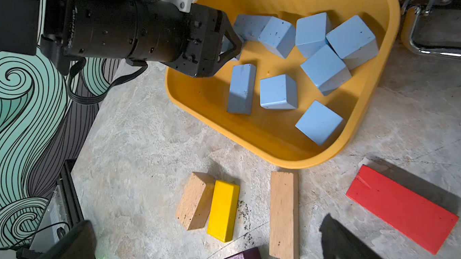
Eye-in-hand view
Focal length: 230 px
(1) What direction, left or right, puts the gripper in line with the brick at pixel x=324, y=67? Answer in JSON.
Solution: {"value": "right"}
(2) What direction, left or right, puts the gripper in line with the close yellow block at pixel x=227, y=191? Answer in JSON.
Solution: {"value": "right"}
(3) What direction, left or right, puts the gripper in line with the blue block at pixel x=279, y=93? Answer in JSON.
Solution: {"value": "right"}
